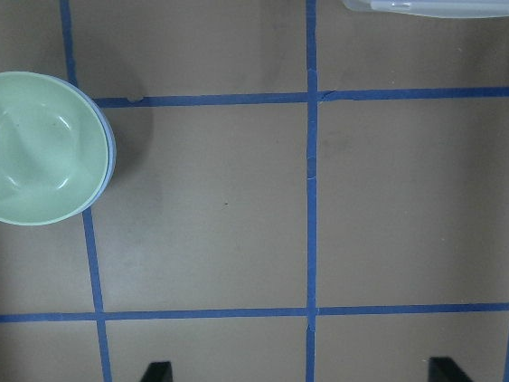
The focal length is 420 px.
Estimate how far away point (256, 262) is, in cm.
47.4
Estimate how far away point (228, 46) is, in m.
0.423
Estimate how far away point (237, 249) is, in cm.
47.1
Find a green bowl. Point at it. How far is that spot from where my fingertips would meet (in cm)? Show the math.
Where the fingertips would meet: pixel (297, 368), depth ≈ 16.0 cm
Green bowl: pixel (32, 146), depth ≈ 42.5 cm
Forward = object depth - fingertip depth = 42.5 - 16.0 = 26.5 cm
Right of the fingertips ≈ -24.8 cm
Down from the fingertips ≈ -13.0 cm
Distance = √(forward² + right² + down²) = √(26.5² + (-24.8)² + (-13.0)²) = 38.6 cm
